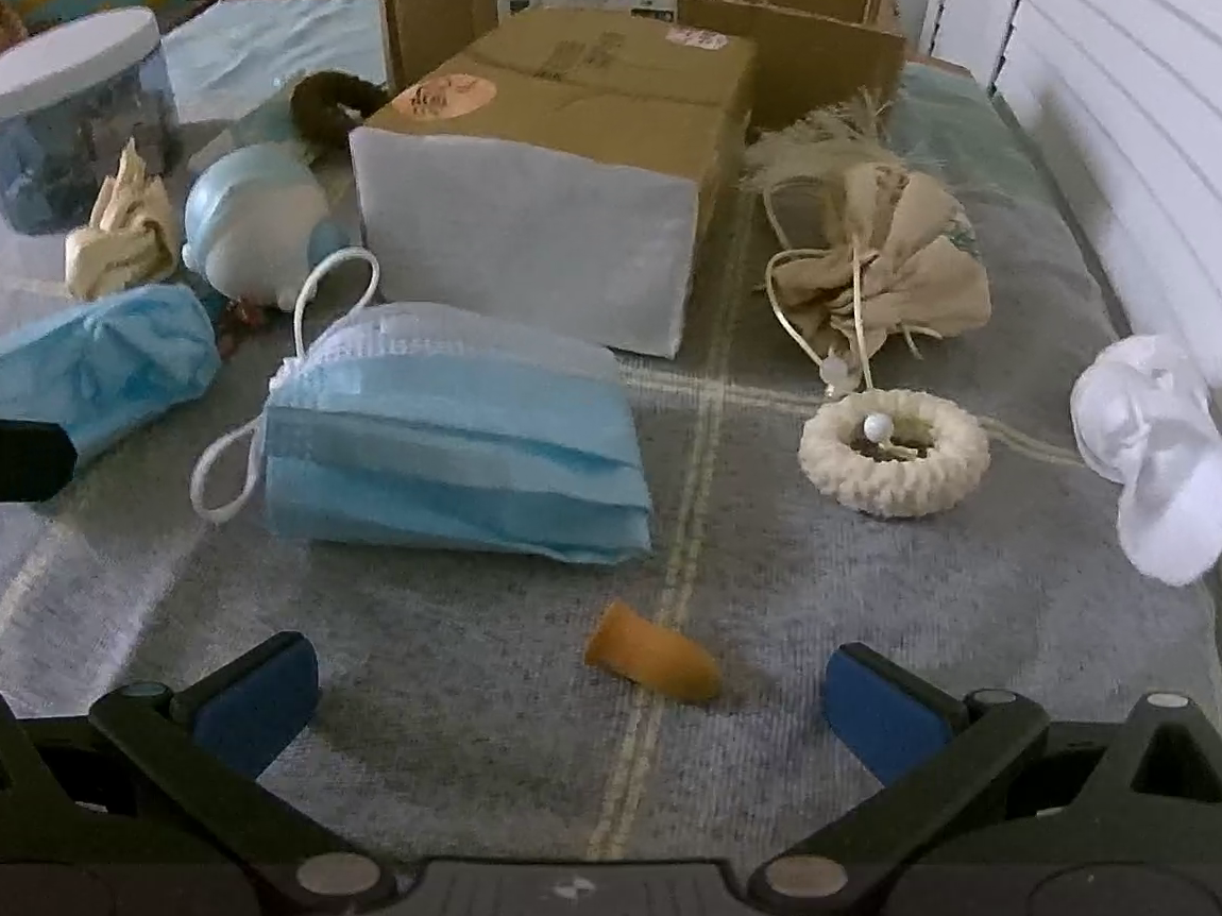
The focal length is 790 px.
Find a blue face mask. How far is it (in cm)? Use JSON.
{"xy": [427, 426], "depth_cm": 15.4}
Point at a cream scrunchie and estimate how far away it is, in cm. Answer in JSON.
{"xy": [899, 488], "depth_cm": 17.0}
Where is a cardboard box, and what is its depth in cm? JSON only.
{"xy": [822, 23], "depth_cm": 25.6}
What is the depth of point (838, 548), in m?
0.17
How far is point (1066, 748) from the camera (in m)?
0.07
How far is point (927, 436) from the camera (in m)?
0.19
